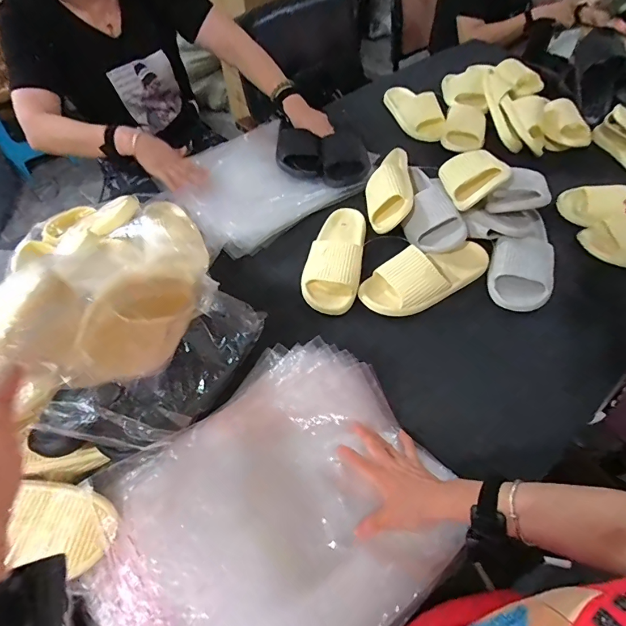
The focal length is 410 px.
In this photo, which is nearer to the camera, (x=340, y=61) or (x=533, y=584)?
(x=533, y=584)

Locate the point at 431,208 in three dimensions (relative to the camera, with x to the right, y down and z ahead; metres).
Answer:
(0.232, -0.204, 0.797)

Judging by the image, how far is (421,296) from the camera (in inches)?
28.89

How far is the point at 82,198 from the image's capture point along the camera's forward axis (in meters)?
2.181

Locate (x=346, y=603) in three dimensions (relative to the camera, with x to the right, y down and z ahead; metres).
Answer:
(0.038, 0.324, 0.455)

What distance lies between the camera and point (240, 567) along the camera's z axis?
0.480 meters

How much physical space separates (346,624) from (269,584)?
3.69 inches

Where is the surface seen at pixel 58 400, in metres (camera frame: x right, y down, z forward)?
(-0.337, 0.115, 0.536)

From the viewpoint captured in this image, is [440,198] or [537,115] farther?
[537,115]

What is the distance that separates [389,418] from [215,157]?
2.448 feet

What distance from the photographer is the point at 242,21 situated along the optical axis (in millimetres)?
1361

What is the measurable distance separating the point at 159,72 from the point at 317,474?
3.515 feet

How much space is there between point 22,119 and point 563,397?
3.962ft

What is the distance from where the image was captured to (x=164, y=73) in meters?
1.066

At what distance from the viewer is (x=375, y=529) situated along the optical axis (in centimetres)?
49.6

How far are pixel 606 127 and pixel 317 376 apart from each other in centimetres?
100.4

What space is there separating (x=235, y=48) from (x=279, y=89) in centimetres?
14.9

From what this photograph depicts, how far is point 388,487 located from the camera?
1.690ft

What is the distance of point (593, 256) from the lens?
820mm

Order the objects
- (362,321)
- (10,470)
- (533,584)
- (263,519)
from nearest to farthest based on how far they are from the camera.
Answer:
(10,470) < (533,584) < (263,519) < (362,321)

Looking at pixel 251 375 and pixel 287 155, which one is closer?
pixel 251 375

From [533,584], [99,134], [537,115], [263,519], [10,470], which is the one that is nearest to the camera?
[10,470]

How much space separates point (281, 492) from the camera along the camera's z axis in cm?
52.6
